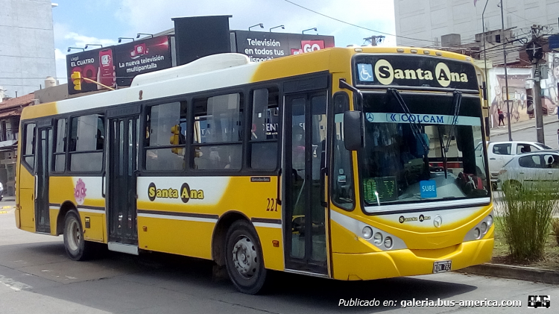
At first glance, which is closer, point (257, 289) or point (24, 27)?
point (257, 289)

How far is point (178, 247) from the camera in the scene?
1019 cm

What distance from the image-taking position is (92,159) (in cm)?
1254

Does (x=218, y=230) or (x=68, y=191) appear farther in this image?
(x=68, y=191)

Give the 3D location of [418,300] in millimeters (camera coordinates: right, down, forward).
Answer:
(1716, 1766, 8133)

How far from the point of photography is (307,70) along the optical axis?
8188mm

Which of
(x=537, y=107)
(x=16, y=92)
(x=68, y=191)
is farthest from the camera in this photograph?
(x=16, y=92)

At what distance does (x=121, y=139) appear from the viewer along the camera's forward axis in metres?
11.8

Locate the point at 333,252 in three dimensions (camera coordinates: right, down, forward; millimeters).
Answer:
(621, 1096, 7566)

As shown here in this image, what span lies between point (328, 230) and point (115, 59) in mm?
37056

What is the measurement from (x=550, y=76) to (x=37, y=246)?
47509 mm

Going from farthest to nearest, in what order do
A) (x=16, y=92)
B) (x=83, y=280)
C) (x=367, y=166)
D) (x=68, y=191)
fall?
(x=16, y=92)
(x=68, y=191)
(x=83, y=280)
(x=367, y=166)

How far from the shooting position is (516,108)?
172 ft

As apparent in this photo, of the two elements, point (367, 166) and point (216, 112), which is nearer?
point (367, 166)

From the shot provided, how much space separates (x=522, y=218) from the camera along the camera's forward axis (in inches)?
375

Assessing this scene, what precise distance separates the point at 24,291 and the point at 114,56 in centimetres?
3405

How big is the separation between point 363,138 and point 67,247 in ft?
27.3

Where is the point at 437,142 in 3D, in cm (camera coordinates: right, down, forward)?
(194, -18, 811)

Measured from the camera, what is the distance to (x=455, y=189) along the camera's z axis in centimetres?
823

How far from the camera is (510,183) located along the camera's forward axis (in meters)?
9.75

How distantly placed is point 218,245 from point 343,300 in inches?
84.3

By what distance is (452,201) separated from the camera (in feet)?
26.6

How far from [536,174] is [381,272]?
3.95m
